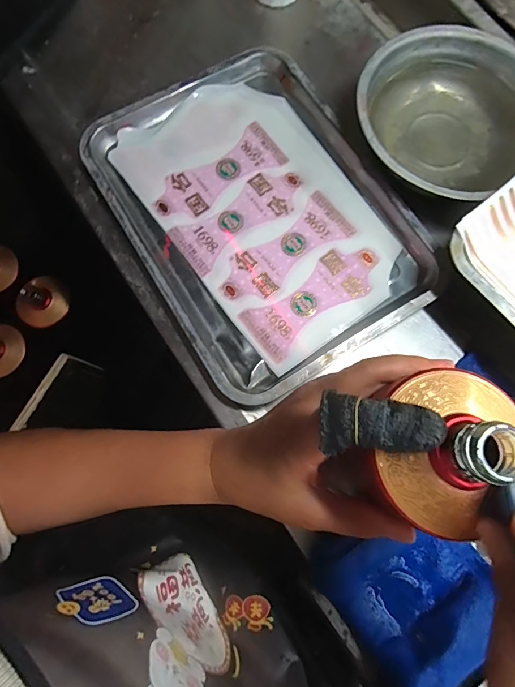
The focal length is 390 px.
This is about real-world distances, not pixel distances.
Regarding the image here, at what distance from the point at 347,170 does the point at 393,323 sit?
17.5 centimetres

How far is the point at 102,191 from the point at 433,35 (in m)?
0.383

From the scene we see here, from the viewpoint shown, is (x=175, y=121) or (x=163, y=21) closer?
(x=175, y=121)

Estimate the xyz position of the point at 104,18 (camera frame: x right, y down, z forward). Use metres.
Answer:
(-0.184, -0.391, 0.470)

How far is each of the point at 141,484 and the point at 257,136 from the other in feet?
1.220

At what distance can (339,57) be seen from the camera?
0.461 meters

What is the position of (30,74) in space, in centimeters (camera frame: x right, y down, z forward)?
(-26.0, -30.8, 44.7)

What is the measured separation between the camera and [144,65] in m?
0.465

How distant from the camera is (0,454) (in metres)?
0.290

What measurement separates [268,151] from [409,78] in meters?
0.171

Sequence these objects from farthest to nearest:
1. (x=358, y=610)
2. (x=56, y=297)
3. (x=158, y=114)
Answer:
(x=56, y=297) → (x=158, y=114) → (x=358, y=610)

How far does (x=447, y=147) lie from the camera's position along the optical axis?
43.1cm

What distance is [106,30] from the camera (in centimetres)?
46.8

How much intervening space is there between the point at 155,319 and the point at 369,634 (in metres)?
0.319

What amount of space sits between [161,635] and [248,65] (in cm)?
52.6

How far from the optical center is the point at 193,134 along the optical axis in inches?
17.00

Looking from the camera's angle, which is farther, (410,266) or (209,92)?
(209,92)

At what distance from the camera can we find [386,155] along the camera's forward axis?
1.221 ft

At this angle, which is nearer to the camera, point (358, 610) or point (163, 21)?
point (358, 610)

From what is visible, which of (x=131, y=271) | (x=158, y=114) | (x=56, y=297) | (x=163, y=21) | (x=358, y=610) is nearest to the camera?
(x=358, y=610)

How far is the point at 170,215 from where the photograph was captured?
40.7 cm

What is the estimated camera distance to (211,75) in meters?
0.432

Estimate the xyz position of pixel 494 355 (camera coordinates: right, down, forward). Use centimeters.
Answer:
(24.9, 1.3, 41.0)
